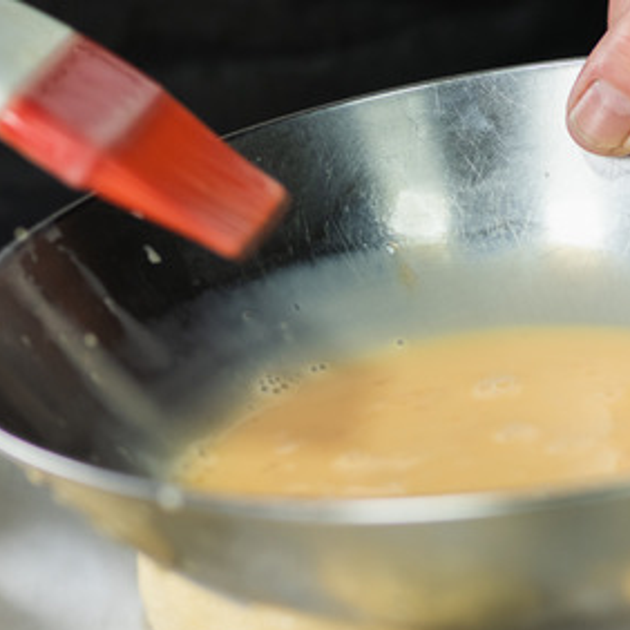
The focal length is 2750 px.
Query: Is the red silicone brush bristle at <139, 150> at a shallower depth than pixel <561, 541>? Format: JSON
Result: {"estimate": false}
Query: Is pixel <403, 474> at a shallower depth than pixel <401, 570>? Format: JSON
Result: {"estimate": false}
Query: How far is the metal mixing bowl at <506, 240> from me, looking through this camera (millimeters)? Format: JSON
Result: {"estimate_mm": 646}
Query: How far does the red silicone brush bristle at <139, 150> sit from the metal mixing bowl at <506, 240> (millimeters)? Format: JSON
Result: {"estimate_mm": 114}
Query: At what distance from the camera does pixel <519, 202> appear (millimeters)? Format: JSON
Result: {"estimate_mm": 646}
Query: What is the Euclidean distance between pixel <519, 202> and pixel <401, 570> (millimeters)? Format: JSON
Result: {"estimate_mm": 178}
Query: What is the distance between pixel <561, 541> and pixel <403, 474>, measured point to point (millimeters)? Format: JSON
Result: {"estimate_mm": 85}
